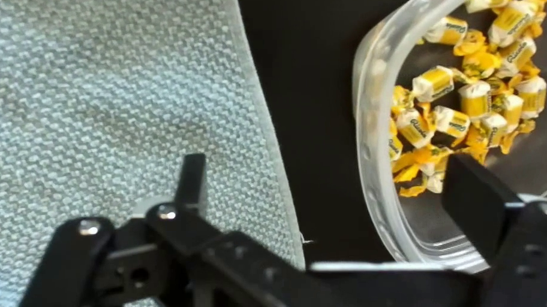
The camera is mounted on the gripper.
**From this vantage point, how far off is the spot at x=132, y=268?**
113 mm

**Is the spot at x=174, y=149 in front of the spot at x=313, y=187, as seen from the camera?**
Yes

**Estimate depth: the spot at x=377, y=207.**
214 mm

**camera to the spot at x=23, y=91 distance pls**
176 mm

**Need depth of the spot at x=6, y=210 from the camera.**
193 mm

